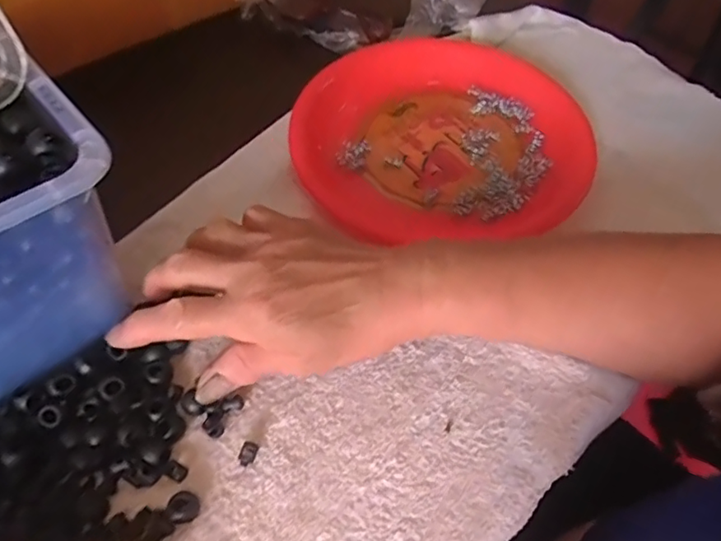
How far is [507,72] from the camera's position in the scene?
48.1 centimetres

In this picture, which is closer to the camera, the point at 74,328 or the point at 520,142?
the point at 74,328

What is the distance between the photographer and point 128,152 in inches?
27.37

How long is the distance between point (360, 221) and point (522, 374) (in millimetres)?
147

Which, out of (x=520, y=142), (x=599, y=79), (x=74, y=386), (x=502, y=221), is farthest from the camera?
(x=599, y=79)

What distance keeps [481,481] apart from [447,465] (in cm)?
2.0

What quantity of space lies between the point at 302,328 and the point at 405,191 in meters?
0.17

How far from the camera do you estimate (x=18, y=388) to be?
319 millimetres

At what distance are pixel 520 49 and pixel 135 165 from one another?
0.46 meters

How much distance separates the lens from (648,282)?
0.962 ft

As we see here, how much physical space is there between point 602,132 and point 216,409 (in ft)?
1.45

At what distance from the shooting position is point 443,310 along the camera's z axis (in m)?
0.30

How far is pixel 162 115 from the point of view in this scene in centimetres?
66.9

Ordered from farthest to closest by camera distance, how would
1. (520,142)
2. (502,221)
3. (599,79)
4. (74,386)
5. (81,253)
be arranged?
(599,79) > (520,142) > (502,221) > (74,386) > (81,253)

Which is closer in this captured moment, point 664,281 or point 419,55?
point 664,281

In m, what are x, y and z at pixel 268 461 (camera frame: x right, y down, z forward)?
(-0.049, 0.103, 0.312)

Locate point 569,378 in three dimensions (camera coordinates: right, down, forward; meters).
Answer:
(0.128, 0.066, 0.337)

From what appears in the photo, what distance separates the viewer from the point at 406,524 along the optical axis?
292 mm

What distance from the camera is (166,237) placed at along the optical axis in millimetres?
406

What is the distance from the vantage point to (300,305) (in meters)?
0.30

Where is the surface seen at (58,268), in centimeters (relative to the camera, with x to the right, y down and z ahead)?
(-14.1, -0.1, 28.2)

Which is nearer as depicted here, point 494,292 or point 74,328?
point 494,292

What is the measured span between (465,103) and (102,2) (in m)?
0.33
